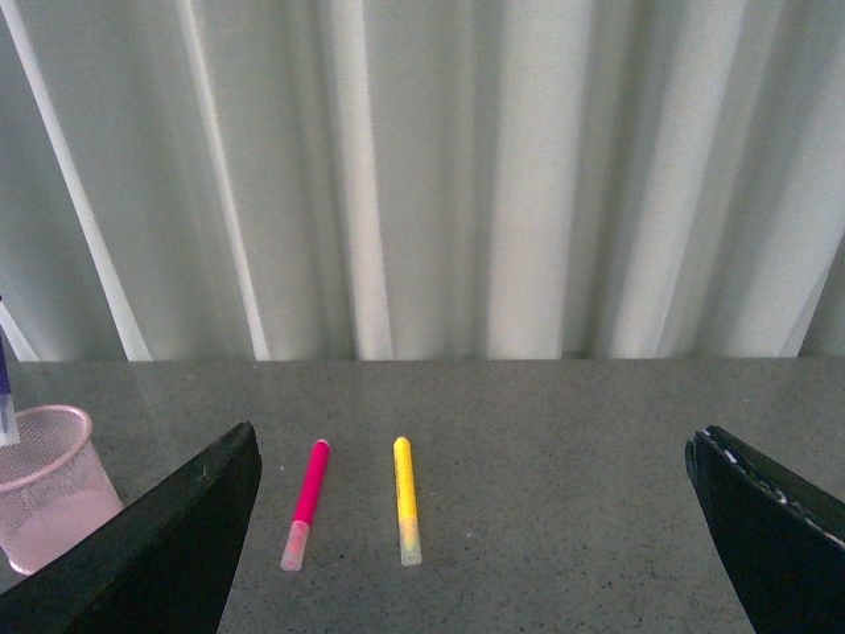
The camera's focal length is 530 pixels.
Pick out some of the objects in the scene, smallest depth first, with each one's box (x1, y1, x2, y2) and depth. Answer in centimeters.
1. pink mesh basket: [0, 405, 123, 575]; 36.1 cm
2. pink marker: [280, 439, 331, 571]; 42.6 cm
3. yellow marker: [393, 437, 421, 567]; 43.3 cm

